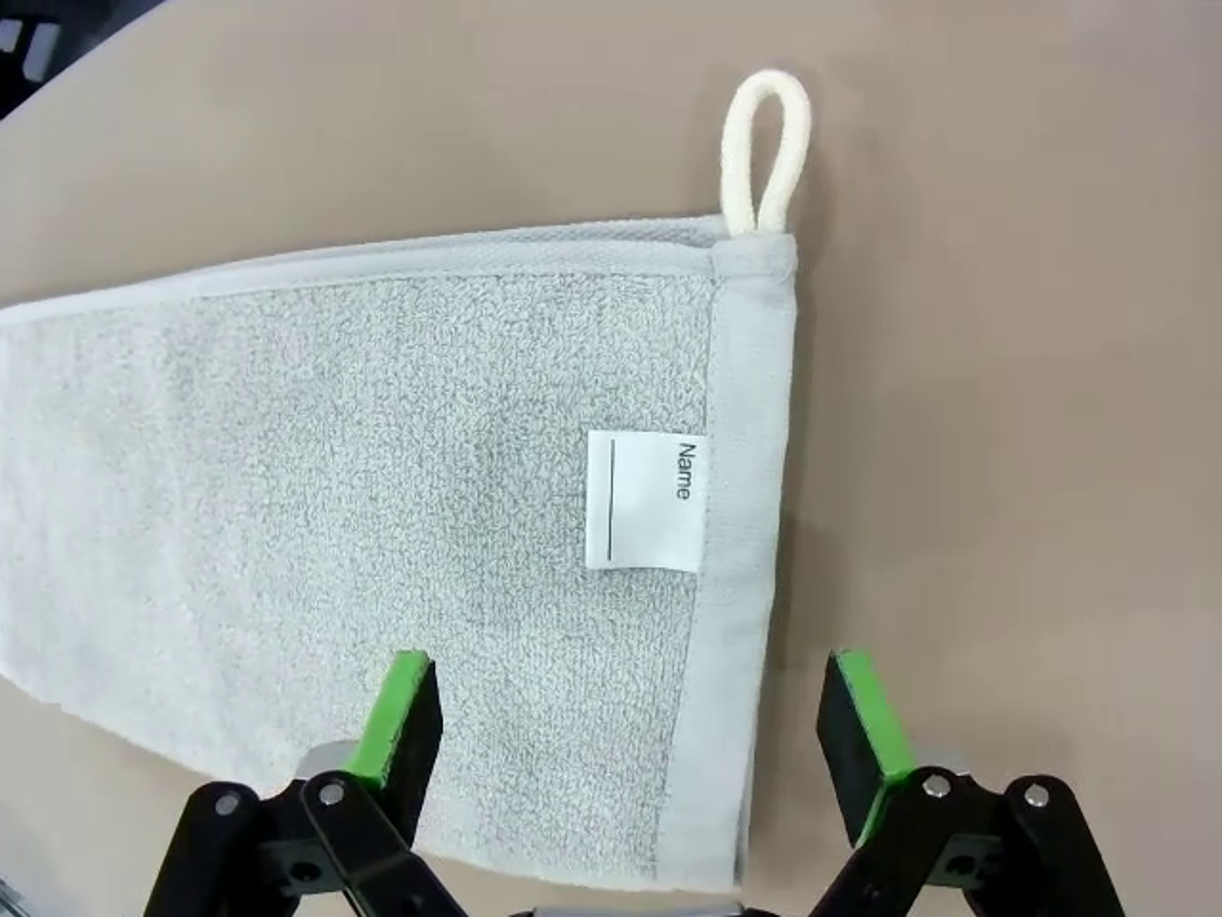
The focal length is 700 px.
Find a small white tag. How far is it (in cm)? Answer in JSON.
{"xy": [646, 478], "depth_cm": 15.6}
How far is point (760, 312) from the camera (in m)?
0.138
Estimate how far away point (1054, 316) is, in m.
0.130
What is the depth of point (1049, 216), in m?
0.125
